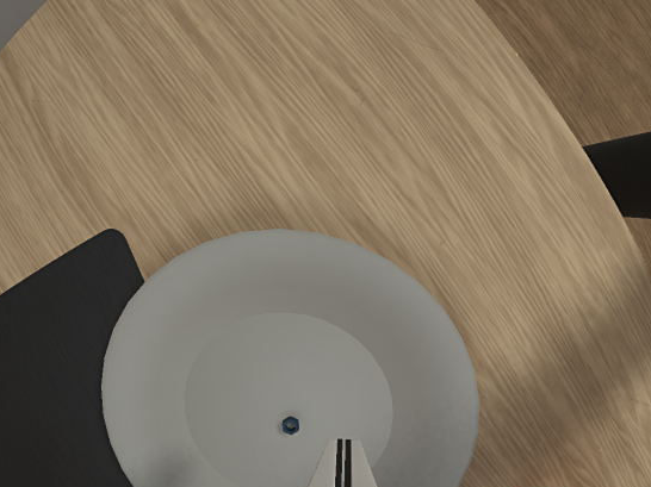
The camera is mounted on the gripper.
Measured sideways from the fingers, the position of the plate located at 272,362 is 1.7 inches to the left.
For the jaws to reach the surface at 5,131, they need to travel 9.3 inches to the left, 5.2 inches up and 5.7 inches forward.
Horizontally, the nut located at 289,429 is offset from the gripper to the left.
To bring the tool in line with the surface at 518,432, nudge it right.
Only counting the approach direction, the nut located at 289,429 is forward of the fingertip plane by 5.3 inches.
